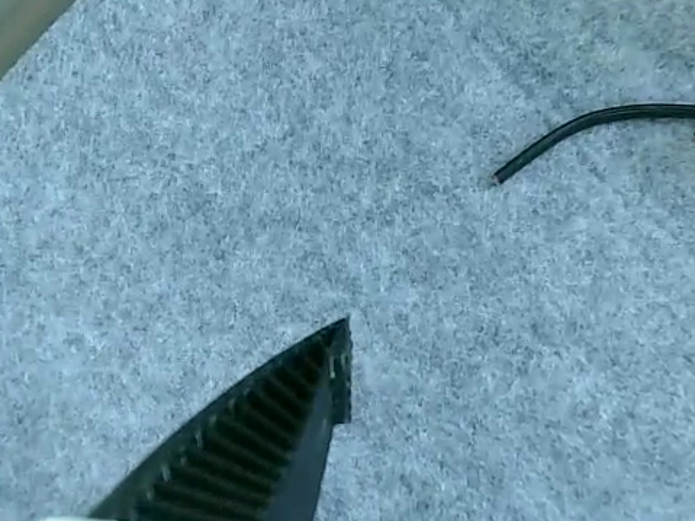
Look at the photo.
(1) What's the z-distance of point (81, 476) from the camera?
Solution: 0.219 meters from the camera.
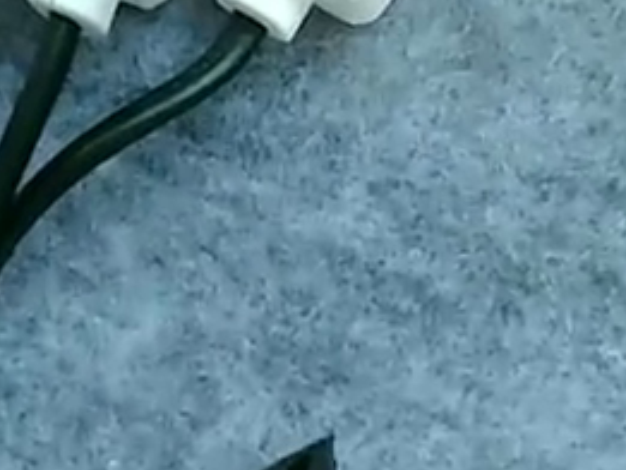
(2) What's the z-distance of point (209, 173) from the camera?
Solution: 0.155 meters from the camera.
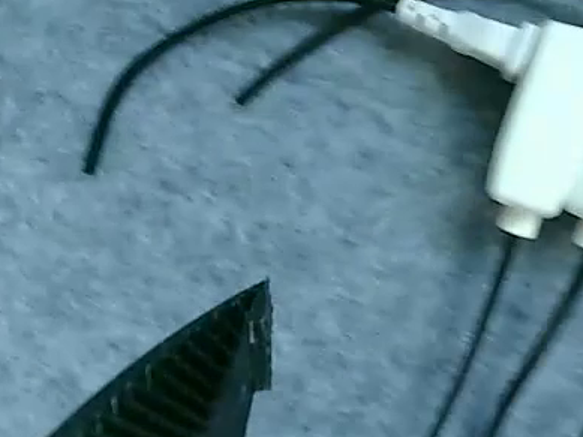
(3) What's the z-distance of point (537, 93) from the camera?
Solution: 0.174 meters from the camera.
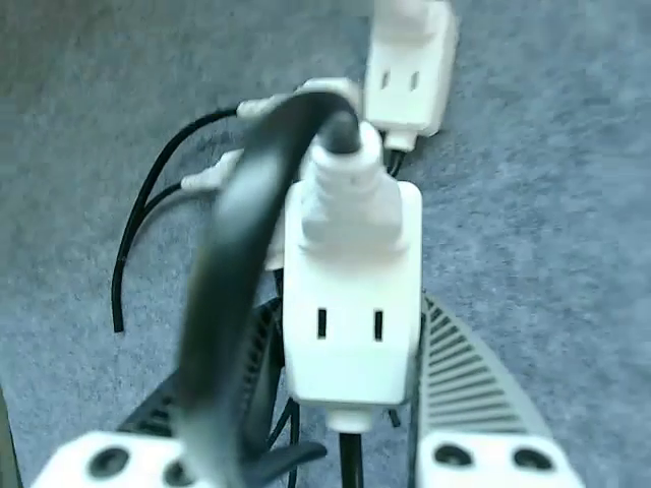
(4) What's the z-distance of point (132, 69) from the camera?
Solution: 0.273 meters from the camera.
